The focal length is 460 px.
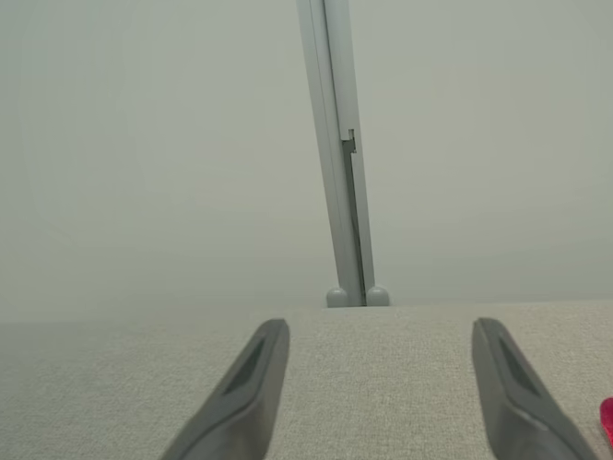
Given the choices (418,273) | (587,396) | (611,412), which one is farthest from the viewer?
(418,273)

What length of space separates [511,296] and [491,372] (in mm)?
710

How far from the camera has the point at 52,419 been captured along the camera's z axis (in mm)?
335

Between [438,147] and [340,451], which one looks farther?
[438,147]

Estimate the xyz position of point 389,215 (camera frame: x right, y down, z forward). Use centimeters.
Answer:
(13.4, -2.5, 73.2)

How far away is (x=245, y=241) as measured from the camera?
81.2cm

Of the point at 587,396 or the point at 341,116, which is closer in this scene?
the point at 587,396

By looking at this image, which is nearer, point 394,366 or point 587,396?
point 587,396

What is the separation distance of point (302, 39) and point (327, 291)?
1.308 ft

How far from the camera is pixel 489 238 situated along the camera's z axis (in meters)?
0.696

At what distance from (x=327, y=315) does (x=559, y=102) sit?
456 mm

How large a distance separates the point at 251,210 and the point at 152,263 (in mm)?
225

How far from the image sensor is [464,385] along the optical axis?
291mm

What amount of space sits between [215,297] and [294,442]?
24.49 inches

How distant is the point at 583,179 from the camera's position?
0.633m

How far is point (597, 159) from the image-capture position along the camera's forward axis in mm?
619

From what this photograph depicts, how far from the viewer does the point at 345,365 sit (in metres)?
0.337

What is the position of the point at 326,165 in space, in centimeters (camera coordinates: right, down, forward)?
(3.3, -10.1, 73.6)

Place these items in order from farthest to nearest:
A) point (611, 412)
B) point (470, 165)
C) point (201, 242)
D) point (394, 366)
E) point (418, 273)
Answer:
point (201, 242)
point (418, 273)
point (470, 165)
point (394, 366)
point (611, 412)

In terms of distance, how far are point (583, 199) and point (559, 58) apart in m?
0.203

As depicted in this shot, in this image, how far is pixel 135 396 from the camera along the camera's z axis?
346mm

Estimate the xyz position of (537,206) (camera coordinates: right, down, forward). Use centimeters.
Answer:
(35.3, -4.0, 66.2)

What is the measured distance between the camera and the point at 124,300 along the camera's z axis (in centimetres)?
91.7
